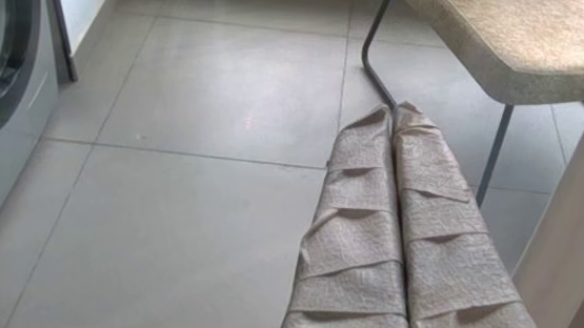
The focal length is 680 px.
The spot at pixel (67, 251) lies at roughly 135.5 cm from the camera.
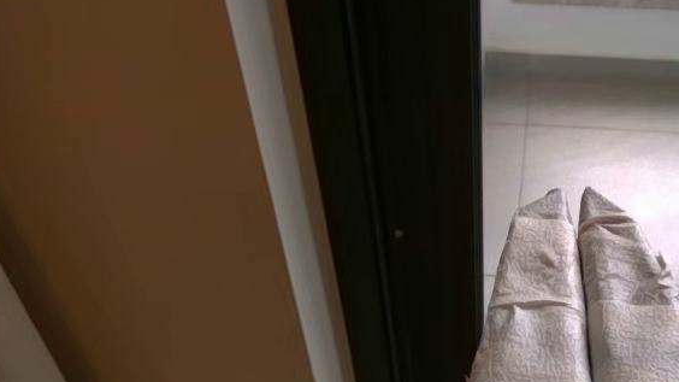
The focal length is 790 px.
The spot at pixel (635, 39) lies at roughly 186.3 cm from the camera.
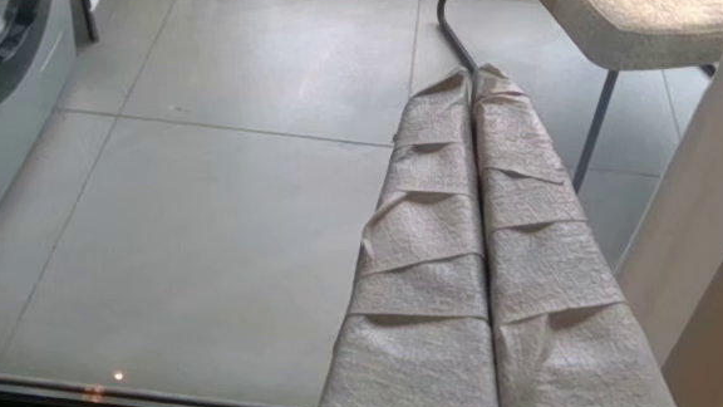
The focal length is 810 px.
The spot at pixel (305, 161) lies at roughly 148.8 cm from the camera.
